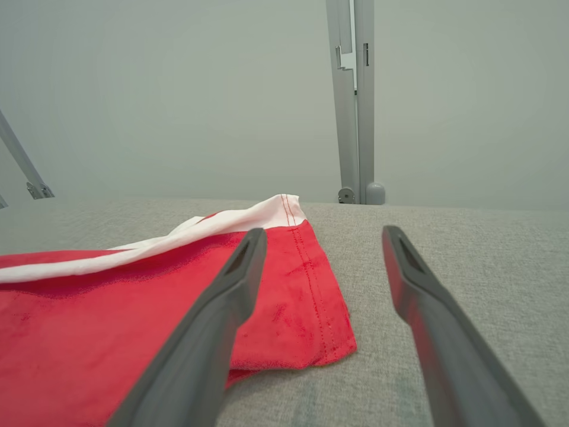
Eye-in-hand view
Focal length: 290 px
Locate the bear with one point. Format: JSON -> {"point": null}
Say the depth of the spot at pixel (348, 185). Measure in m. Format: JSON -> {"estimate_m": 0.612}
Report the depth value at the spot at pixel (348, 185). Measure in m. Format: JSON -> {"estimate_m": 0.612}
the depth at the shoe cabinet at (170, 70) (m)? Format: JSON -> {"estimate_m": null}
